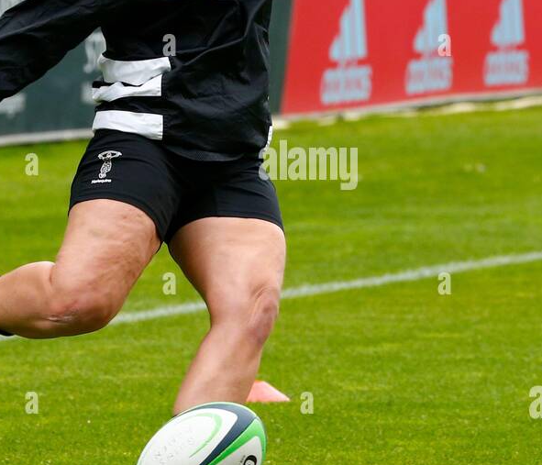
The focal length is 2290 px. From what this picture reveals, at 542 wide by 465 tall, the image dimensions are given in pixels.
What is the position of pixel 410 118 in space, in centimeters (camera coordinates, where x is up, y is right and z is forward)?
(84, 103, 1687)

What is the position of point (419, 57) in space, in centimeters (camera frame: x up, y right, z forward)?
(134, 113, 1746)

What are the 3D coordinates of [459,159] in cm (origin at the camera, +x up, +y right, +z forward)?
(47, 122, 1479)

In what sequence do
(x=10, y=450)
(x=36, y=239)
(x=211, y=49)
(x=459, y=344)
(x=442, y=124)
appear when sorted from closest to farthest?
(x=211, y=49) < (x=10, y=450) < (x=459, y=344) < (x=36, y=239) < (x=442, y=124)

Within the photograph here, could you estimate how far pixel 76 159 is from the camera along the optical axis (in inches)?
561

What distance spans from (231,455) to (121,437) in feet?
5.82

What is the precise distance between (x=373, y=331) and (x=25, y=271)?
147 inches

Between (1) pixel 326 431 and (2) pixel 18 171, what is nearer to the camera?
(1) pixel 326 431

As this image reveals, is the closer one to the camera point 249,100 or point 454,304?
point 249,100

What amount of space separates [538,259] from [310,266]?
3.68 feet

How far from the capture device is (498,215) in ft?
40.6

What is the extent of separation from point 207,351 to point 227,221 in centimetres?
32

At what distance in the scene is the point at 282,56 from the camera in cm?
1622

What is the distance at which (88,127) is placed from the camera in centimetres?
1510

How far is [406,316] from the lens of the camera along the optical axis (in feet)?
30.6

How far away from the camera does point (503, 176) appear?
1401 cm

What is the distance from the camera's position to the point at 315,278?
33.8ft

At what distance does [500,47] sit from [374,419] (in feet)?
37.1

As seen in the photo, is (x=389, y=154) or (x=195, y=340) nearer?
(x=195, y=340)

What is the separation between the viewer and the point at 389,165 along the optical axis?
14385 millimetres

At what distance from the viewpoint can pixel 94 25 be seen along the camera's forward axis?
17.7 ft

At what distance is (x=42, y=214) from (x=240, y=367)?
6.66m

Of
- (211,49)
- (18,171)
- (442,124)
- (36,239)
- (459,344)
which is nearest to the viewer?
(211,49)
